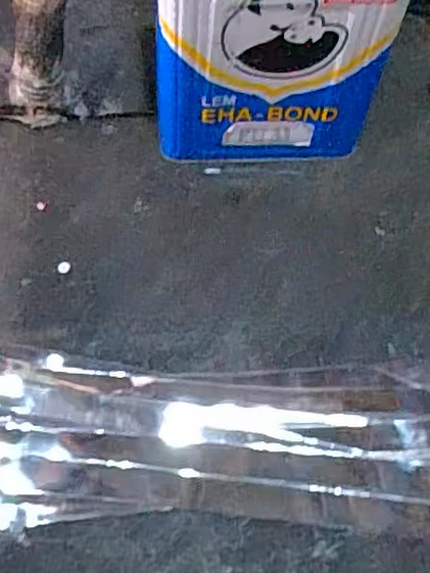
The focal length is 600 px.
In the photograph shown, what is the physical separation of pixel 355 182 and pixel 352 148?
4.2 centimetres

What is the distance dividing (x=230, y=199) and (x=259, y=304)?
0.129m

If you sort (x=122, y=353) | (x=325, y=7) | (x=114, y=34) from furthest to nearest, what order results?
1. (x=114, y=34)
2. (x=122, y=353)
3. (x=325, y=7)

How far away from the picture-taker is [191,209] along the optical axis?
657mm

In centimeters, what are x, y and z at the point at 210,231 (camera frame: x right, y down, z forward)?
(-0.4, -6.1, 64.8)

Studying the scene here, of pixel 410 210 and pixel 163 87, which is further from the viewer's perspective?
pixel 410 210

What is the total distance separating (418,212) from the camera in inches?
25.74

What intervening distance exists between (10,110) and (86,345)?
0.293 meters

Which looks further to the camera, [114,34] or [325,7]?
[114,34]

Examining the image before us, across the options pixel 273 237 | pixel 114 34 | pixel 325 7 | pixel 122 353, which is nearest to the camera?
pixel 325 7

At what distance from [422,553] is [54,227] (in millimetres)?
447

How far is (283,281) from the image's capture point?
625 mm

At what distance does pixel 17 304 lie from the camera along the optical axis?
0.594 m

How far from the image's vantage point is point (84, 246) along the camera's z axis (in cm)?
62.9

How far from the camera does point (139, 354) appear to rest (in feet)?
1.904

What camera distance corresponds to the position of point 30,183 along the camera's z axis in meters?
0.652

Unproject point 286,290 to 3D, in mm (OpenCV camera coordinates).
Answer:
(73, 2, 621)

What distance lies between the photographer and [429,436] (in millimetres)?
540

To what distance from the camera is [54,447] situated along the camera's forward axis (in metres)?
0.527

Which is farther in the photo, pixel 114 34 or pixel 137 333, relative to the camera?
pixel 114 34

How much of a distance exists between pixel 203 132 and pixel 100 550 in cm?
39.8

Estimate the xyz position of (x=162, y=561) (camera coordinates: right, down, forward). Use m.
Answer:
(-0.041, 0.212, 0.516)

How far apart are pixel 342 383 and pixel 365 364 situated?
30 millimetres
